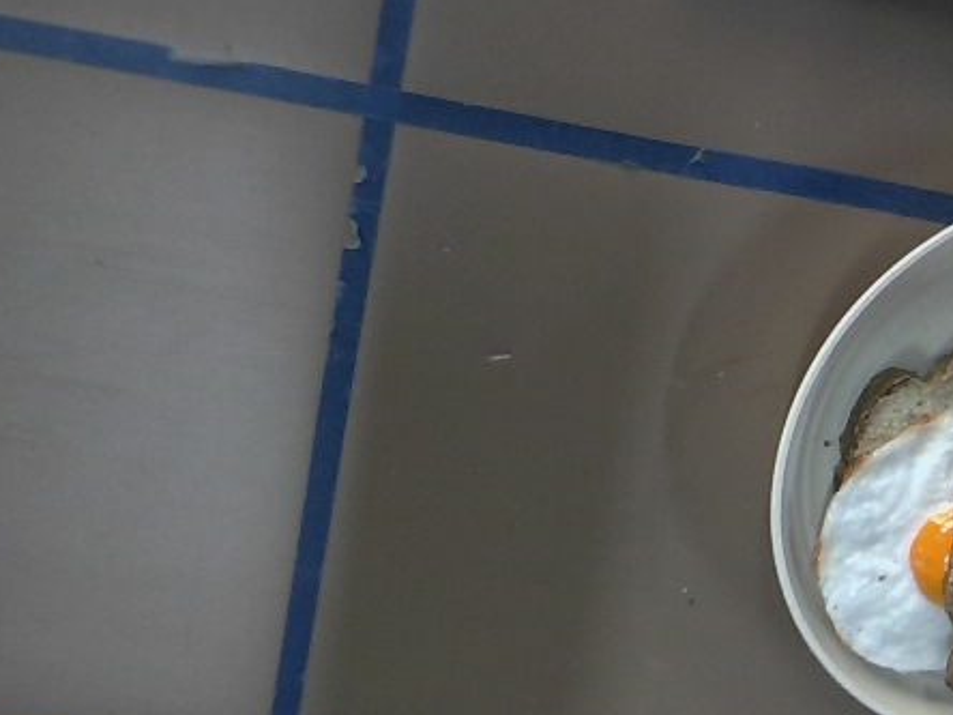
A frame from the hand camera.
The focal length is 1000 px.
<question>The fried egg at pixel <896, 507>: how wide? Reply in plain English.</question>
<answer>Roughly 42 mm.</answer>
